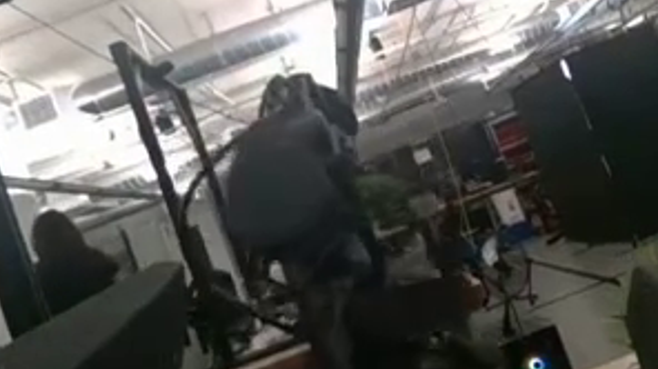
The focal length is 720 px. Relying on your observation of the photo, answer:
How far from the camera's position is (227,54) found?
17.373 ft

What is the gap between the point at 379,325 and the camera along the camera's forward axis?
1.345 ft

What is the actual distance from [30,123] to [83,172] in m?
0.50

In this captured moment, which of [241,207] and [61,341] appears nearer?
[61,341]

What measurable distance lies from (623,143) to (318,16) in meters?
2.37

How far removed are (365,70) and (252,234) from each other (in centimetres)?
523.5

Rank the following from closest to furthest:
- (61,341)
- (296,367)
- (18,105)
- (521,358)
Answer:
(61,341) → (296,367) → (521,358) → (18,105)

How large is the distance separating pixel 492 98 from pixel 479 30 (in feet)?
1.78

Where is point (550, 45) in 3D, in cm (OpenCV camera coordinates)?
(171.7, -107.6, 550.7)

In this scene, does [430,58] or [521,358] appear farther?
[430,58]

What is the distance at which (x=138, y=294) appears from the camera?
0.296 feet

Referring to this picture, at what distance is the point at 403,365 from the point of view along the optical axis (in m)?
0.41

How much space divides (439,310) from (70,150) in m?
5.18

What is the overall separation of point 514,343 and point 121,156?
3396 mm

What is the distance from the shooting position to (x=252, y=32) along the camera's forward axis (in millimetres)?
5252

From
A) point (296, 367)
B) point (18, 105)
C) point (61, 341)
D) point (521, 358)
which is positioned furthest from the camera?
point (18, 105)

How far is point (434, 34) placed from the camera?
5.53m

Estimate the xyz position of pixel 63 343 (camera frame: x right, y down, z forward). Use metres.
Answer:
(-0.027, 0.016, 0.076)

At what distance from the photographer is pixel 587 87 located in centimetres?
507.1

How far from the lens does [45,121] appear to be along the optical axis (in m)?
5.19

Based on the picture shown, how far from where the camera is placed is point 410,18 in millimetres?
5539

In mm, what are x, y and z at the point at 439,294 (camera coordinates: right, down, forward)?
(63, 62, 406)

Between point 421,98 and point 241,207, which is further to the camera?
point 421,98
